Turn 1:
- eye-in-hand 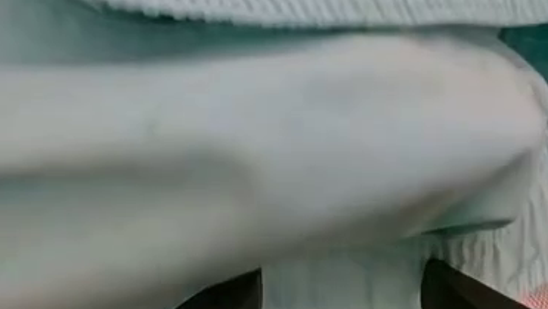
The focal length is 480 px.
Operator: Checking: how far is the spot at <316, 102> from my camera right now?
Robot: Approximately 8.6 centimetres.
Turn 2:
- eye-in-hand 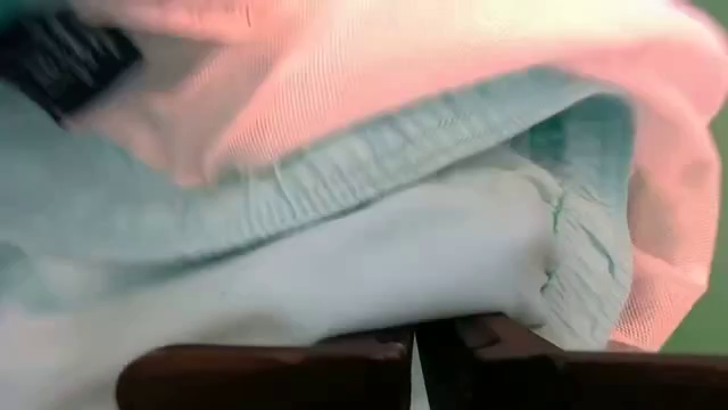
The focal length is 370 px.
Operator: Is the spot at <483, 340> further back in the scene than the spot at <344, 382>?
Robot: Yes.
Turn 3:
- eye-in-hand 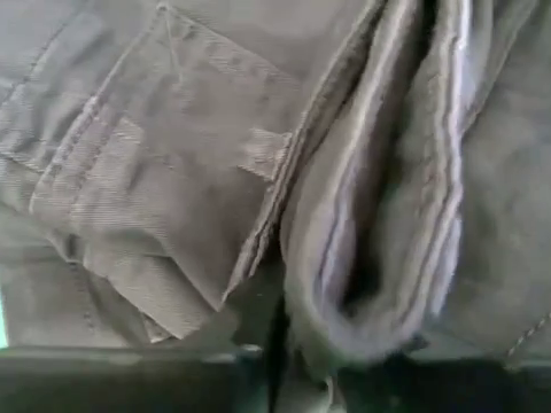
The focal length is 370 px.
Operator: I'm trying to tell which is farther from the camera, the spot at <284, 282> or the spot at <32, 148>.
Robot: The spot at <32, 148>.
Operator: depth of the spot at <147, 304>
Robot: Approximately 11.1 centimetres.
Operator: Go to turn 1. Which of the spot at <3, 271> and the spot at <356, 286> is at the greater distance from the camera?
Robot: The spot at <356, 286>.
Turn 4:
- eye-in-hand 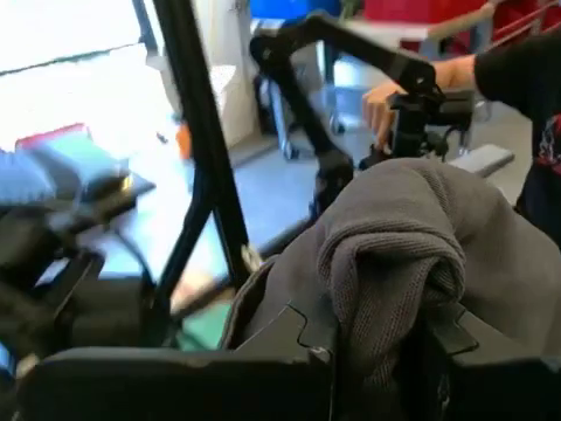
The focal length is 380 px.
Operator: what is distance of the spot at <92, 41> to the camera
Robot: Approximately 251.5 centimetres.
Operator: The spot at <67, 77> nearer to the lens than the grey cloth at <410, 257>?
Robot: No.
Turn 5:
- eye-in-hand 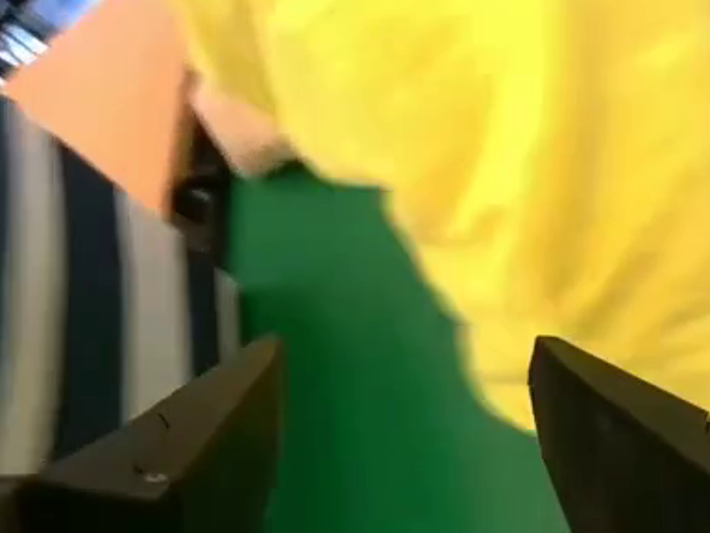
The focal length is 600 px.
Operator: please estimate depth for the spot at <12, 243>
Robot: Approximately 29.8 centimetres.
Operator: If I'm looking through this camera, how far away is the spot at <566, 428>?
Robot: Approximately 8.9 centimetres.
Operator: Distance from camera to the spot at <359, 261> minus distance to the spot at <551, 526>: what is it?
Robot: Approximately 15.9 centimetres.
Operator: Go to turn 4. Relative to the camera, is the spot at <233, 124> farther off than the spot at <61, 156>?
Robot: Yes.
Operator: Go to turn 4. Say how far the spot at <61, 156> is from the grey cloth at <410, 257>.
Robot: Approximately 121.5 centimetres.
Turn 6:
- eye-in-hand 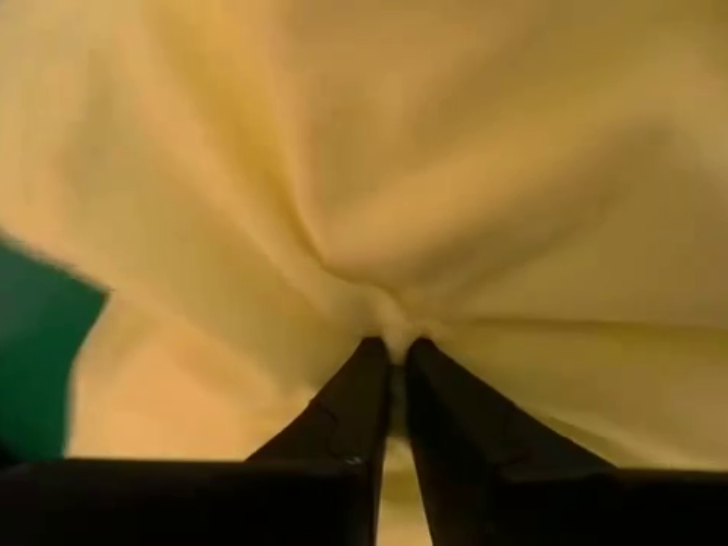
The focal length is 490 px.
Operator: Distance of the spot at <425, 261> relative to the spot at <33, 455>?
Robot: Approximately 17.2 centimetres.
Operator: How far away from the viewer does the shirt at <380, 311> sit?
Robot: Approximately 11.1 centimetres.
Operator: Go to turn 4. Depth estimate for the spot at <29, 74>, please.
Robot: Approximately 240.2 centimetres.
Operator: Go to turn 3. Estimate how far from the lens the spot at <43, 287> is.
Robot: Approximately 12.2 centimetres.
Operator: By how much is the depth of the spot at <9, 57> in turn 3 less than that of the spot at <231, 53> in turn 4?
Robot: 300.7 centimetres.
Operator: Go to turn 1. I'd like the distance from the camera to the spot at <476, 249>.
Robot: Approximately 10.3 centimetres.
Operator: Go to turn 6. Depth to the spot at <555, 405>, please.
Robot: Approximately 11.0 centimetres.
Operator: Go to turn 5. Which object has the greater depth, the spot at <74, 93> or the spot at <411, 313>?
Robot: The spot at <74, 93>.
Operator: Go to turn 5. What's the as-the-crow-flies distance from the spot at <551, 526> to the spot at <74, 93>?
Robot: Approximately 95.7 centimetres.
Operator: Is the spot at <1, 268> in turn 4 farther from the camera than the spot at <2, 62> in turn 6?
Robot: Yes.
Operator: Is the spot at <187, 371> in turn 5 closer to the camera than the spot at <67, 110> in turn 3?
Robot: No.
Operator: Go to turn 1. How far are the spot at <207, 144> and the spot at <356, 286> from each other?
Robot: Approximately 5.2 centimetres.
